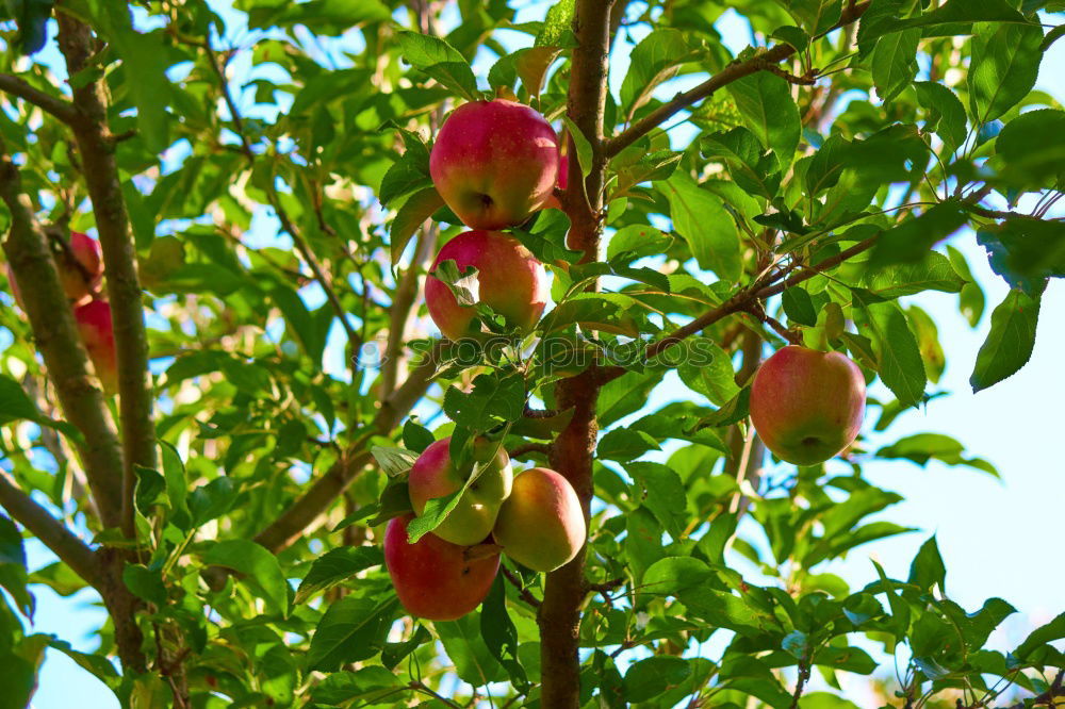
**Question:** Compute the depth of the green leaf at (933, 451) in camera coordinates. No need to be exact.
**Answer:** approximately 49 inches

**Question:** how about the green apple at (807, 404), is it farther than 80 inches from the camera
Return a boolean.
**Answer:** false

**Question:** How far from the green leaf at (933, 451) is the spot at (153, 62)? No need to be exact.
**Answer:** approximately 30 inches

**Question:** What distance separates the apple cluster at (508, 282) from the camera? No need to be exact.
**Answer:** approximately 34 inches

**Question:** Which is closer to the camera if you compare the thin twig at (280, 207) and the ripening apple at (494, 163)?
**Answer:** the ripening apple

